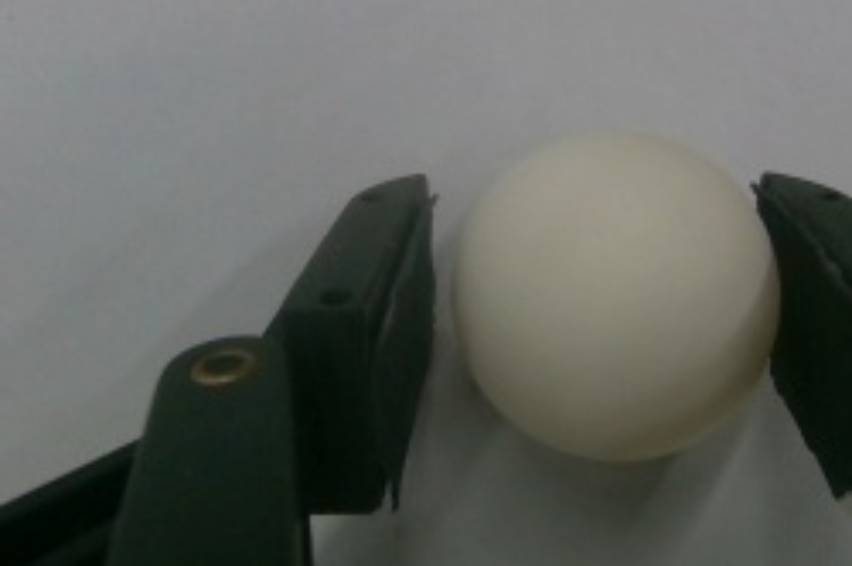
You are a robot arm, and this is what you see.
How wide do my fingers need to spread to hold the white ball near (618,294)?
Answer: Roughly 3.5 centimetres.
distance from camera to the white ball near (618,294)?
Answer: Estimated at 6.9 centimetres.
